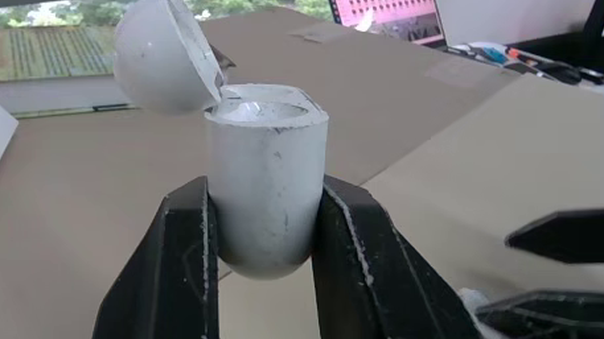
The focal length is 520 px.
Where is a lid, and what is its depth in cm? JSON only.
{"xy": [168, 71], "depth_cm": 8.8}
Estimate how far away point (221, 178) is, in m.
0.083
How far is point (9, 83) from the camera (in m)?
0.359
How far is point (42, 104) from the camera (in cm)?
37.0
